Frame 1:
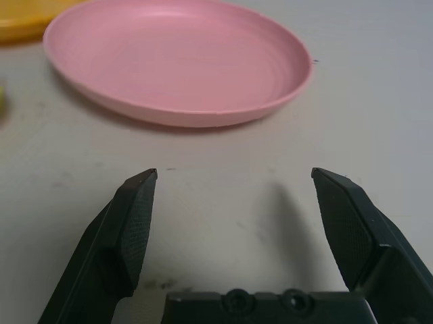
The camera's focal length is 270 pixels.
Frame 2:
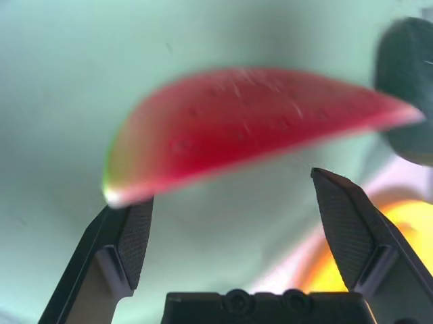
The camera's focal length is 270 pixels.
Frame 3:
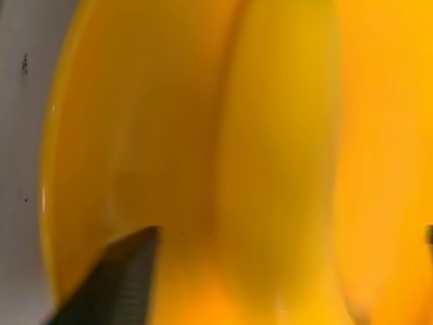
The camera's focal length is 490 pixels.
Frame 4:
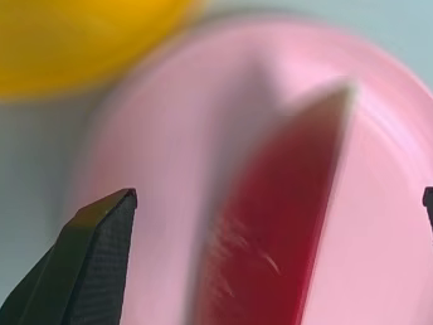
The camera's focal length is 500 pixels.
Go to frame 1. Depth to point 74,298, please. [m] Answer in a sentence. The camera sees point 74,298 at a depth of 0.063 m.
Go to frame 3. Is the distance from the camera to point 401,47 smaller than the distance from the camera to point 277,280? No.
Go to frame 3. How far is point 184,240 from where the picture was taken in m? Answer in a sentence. The camera sees point 184,240 at a depth of 0.132 m.
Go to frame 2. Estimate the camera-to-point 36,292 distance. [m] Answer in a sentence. The camera is separated from point 36,292 by 0.127 m.
